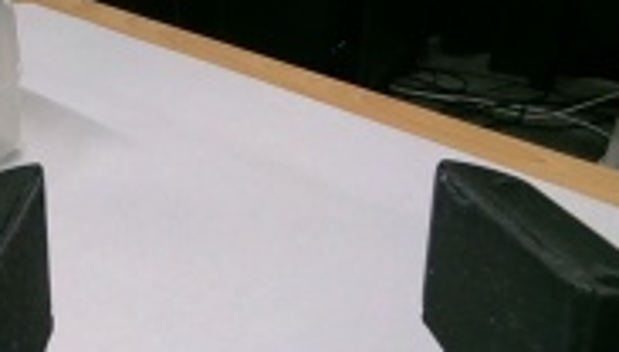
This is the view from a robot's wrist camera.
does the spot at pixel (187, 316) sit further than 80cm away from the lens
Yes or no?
no
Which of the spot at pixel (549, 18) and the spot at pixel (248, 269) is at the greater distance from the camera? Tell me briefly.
The spot at pixel (549, 18) is further.
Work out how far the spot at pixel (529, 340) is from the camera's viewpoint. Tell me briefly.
Estimated at 8.1cm.
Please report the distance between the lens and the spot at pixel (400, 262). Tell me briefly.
Maybe 36.7cm.
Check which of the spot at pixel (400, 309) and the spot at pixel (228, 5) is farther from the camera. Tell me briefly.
The more distant is the spot at pixel (228, 5).
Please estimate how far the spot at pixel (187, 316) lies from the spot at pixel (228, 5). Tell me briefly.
Straight line: 152.0cm.
